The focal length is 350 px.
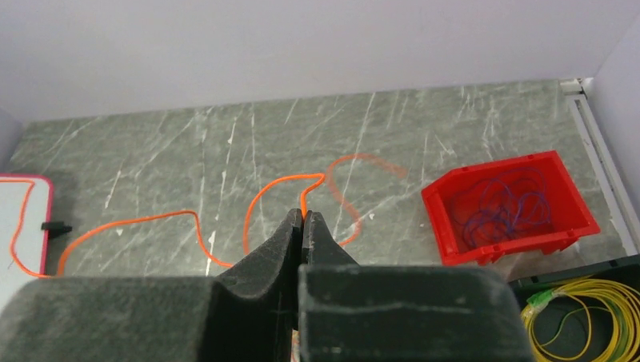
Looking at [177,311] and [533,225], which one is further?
[533,225]

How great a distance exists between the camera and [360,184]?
1.894 ft

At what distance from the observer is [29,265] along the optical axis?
55.6 cm

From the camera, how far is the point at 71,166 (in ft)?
2.302

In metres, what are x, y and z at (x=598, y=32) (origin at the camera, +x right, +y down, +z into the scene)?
(0.432, -0.231, 0.530)

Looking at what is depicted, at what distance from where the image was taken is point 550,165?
462 millimetres

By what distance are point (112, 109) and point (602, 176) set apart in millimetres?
924

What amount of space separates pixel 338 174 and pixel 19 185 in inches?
21.94

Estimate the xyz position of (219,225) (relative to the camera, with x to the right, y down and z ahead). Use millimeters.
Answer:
(-169, 75, 584)

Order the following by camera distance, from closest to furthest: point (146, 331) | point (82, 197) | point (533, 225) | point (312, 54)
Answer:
point (146, 331)
point (533, 225)
point (312, 54)
point (82, 197)

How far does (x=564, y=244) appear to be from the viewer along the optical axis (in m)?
0.424

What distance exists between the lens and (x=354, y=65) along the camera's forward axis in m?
0.613

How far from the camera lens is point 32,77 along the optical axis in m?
0.673

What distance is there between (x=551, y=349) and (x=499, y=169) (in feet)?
0.765

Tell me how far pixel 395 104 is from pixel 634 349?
470mm

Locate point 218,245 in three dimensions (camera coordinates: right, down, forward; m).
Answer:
(-0.166, 0.106, 0.567)

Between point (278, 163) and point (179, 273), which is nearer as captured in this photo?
point (179, 273)

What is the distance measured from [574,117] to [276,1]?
532 mm

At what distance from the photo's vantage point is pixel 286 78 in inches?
25.50

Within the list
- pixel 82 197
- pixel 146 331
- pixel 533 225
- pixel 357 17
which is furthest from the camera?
pixel 82 197

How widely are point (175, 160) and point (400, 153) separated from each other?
1.382 feet

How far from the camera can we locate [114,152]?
69.9 cm
